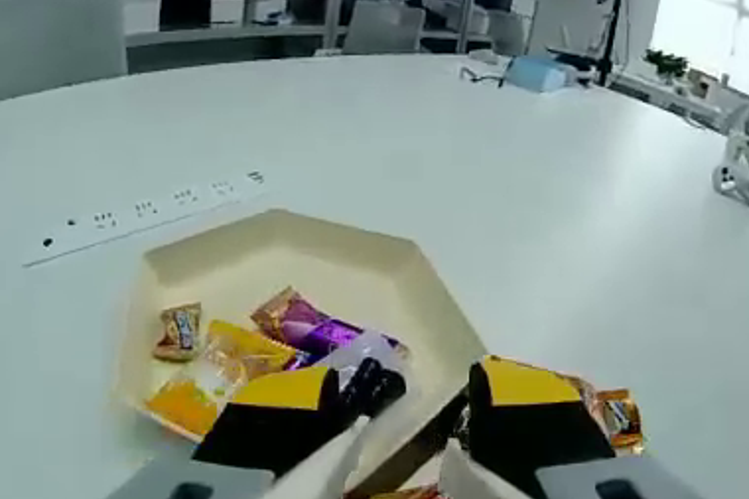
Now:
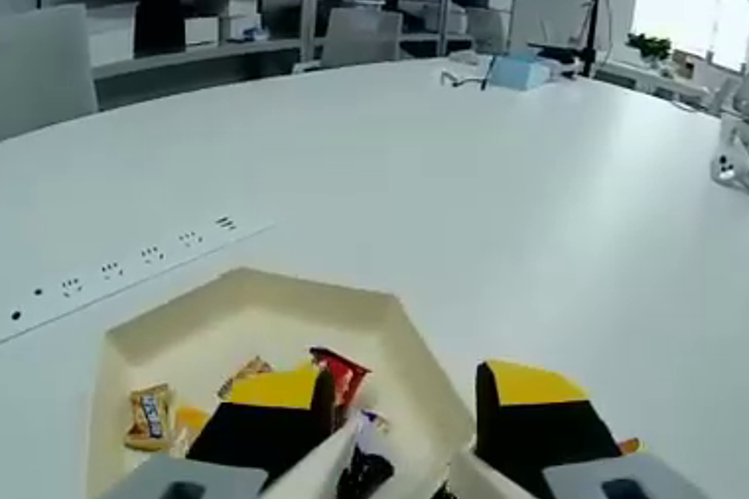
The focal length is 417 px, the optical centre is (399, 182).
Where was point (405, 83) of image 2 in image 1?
[424, 74]
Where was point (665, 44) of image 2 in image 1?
[681, 62]
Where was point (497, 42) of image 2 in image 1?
[516, 46]
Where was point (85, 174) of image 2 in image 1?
[117, 127]
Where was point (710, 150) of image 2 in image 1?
[715, 163]
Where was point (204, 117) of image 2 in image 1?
[232, 87]
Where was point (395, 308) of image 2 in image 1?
[416, 253]
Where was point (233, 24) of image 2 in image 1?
[259, 6]
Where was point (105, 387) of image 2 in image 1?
[138, 303]
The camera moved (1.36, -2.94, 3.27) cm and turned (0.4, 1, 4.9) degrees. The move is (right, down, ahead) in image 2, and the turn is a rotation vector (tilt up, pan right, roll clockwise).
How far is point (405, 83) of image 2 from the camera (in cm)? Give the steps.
Match in image 1: (424, 74)
Lens distortion: small
Corrected for the turn = (424, 74) rotated by (-0.4, -1, -4.9) degrees = (408, 76)
Parallax in y = 76 − 83 = -7 px, too small to triangulate
Estimated depth ≈ 105.4 cm
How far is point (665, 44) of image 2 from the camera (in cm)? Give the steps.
Match in image 1: (681, 62)
Lens distortion: too large to triangulate
Estimated depth ≈ 295.7 cm
